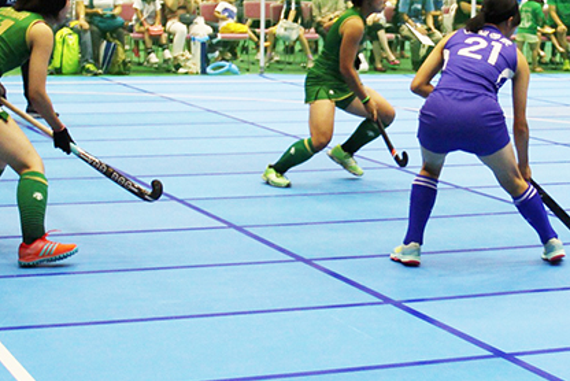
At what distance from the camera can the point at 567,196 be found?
9102 mm

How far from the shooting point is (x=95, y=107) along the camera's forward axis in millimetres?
13968

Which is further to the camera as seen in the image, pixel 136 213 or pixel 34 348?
pixel 136 213

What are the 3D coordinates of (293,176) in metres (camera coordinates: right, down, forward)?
(0.07, -0.11, 9.98)

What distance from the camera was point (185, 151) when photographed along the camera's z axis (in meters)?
11.0

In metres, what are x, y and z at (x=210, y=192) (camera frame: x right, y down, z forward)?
(-0.52, 0.01, 9.11)

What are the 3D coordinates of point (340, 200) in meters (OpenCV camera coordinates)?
(0.38, 0.07, 8.90)

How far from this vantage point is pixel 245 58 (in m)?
20.4

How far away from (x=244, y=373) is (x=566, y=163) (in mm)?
6149

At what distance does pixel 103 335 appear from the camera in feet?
18.4

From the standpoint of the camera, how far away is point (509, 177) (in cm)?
668

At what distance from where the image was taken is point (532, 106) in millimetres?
15000

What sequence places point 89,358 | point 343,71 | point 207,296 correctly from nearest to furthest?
point 89,358, point 207,296, point 343,71

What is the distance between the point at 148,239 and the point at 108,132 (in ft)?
15.0

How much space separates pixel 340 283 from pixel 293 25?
504 inches

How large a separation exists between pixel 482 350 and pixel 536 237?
2.41 metres

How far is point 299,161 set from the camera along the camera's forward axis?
937 cm

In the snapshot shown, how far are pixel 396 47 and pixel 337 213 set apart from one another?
12.1 metres

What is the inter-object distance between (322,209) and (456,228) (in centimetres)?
103

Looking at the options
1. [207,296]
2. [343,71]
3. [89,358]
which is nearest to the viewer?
[89,358]

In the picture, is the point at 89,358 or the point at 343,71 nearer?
the point at 89,358

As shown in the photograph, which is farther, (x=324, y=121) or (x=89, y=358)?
(x=324, y=121)

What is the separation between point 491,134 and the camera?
21.4 feet
